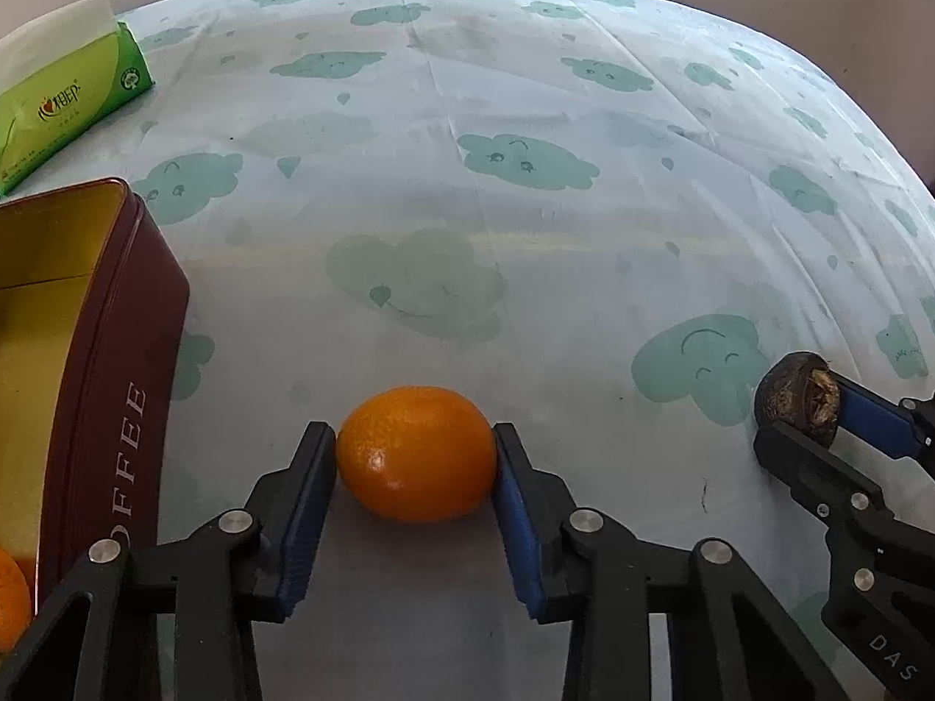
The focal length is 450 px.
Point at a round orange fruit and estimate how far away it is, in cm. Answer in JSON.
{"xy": [417, 453], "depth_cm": 9.8}
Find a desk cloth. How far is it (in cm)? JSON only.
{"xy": [489, 129], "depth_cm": 21.0}
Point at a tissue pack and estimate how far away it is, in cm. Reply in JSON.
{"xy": [55, 115], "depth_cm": 19.6}
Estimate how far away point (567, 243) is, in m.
0.170
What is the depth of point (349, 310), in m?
0.153
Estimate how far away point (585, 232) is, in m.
0.174
